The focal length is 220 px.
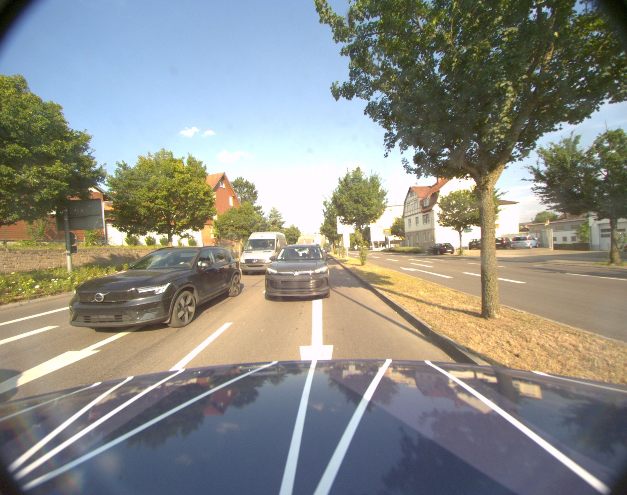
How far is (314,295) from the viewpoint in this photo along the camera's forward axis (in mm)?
5653

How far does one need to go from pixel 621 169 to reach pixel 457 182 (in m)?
13.9

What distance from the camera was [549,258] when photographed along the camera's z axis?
55.8ft

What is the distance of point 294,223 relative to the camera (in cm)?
5272

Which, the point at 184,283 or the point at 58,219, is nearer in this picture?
the point at 184,283

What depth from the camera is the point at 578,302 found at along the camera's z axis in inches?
224

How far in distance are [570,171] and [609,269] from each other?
539 centimetres

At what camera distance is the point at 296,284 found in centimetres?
566

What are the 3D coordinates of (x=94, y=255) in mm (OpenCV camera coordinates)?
(-18088, 414, 18098)

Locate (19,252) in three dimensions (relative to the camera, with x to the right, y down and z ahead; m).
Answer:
(-19.27, 0.18, 14.35)

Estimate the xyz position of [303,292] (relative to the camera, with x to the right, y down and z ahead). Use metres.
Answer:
(-0.28, 1.06, 5.51)

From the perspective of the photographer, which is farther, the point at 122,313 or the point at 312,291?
the point at 312,291

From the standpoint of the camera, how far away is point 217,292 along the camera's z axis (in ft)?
19.5

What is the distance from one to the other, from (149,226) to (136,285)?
13551mm

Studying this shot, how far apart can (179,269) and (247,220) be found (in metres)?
20.3

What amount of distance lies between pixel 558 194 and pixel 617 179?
115 inches

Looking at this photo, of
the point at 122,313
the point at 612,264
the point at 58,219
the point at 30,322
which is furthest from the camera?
the point at 612,264

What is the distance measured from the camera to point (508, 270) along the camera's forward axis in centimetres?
1217

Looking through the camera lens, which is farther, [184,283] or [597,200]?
[597,200]

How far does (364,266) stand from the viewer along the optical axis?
14.5 metres

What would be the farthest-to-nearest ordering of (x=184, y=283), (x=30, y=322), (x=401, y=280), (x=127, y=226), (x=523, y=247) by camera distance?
(x=523, y=247) > (x=127, y=226) > (x=401, y=280) > (x=30, y=322) > (x=184, y=283)

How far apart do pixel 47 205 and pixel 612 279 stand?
2150cm

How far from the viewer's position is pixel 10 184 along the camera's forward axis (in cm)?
692
